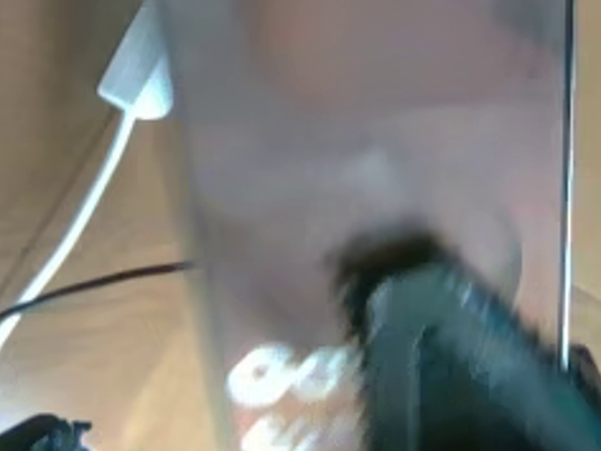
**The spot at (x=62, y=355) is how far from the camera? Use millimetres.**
Approx. 654 millimetres.

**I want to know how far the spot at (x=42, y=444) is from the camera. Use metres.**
Approx. 0.094 metres.

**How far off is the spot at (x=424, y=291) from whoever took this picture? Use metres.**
Approx. 0.170 metres.

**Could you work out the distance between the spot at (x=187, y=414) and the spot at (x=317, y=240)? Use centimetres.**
Approx. 72.8 centimetres.

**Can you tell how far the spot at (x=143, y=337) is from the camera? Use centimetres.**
Approx. 81.7 centimetres.

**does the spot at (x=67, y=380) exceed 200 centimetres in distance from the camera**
No.

